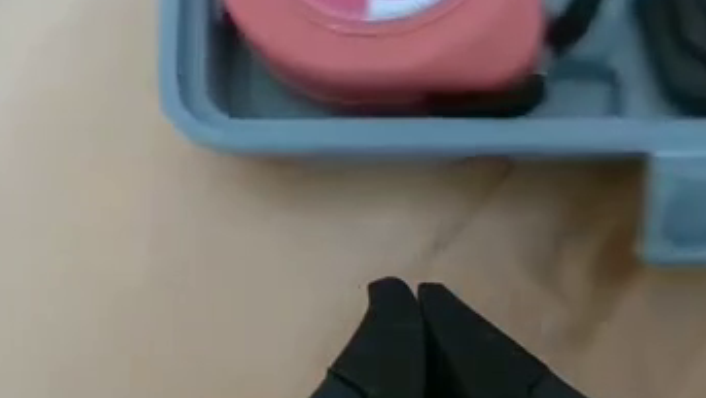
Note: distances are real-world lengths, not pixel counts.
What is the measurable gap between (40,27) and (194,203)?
0.180ft

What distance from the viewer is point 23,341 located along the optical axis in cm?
13.8

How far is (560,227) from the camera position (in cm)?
13.7

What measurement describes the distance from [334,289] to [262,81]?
4.4 centimetres

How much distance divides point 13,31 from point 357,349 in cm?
11.8

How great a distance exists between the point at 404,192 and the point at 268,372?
4.6cm

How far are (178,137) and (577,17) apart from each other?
0.084m

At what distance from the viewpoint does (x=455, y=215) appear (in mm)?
138

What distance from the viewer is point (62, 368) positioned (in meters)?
0.137

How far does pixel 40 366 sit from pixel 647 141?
4.91 inches

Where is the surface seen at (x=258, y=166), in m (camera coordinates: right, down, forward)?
(-0.020, -0.007, 0.142)

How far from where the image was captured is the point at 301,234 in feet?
0.456

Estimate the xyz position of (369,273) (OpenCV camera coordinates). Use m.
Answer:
(0.003, 0.015, 0.137)

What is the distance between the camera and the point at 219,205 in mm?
141

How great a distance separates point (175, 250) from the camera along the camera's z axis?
140mm

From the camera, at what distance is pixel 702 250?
0.110 m

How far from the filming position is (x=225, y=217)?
140 millimetres

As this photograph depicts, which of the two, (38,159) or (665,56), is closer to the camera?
(665,56)

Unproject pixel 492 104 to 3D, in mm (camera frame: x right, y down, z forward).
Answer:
(25, -17, 118)

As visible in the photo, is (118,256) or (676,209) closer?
(676,209)

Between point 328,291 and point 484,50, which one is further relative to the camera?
point 328,291
